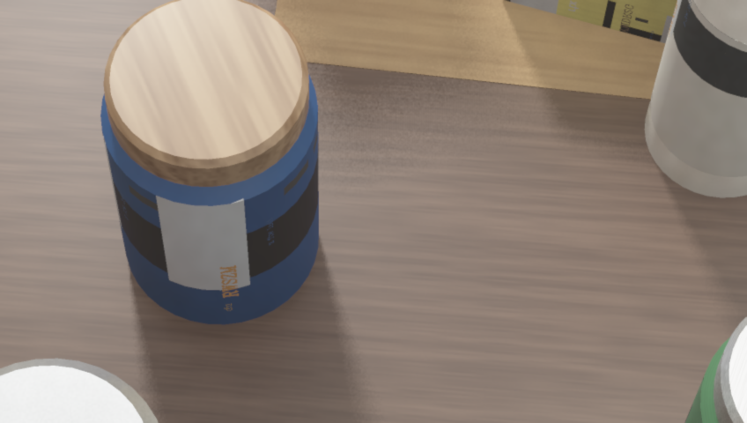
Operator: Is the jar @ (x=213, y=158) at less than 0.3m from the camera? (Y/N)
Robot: N
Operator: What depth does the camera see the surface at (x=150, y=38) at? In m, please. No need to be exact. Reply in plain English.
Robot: Maybe 0.60m.
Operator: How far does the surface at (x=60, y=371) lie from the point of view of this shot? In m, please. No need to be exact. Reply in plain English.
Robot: Looks like 0.53m.
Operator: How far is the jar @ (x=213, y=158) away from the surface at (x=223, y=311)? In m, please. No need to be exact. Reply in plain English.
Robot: Close to 0.09m.
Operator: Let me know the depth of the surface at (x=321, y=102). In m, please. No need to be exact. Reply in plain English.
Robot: About 0.72m from the camera.
